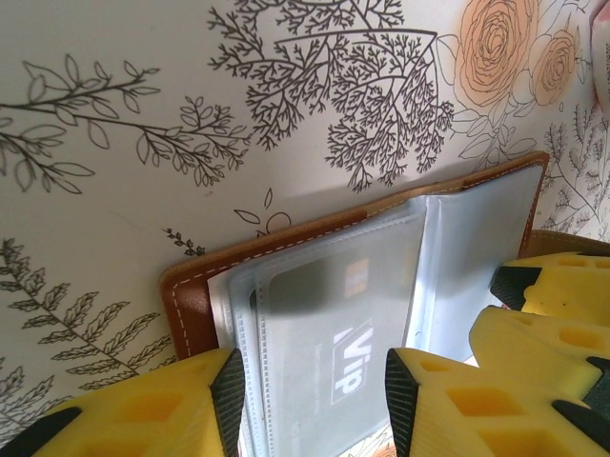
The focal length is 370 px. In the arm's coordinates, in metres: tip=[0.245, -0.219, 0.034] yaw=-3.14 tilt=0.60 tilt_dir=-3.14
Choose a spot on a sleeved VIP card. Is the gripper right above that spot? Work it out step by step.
Sleeved VIP card: pixel (334, 324)
Where the gripper would land: (294, 342)
Error right in the picture ≈ 0.013 m
Error up in the picture ≈ 0.000 m
Picture right, in the arm's axes = (cos(yaw), sin(yaw)) = (cos(-3.14), sin(-3.14)) = (-1.000, -0.002)
Picture up, in the arm's axes = (-sin(yaw), cos(yaw)) = (0.002, -1.000)
Move = error right × picture right + error up × picture up = 0.013 × (-1.000, -0.002) + 0.000 × (0.002, -1.000) = (-0.013, 0.000) m
New position = tip + move = (0.245, -0.219) + (-0.013, 0.000) = (0.232, -0.219) m
Distance to move = √((-0.013)² + 0.000²) = 0.013 m
Lined up (within 0.02 m)? 0.013 < 0.02, so yes
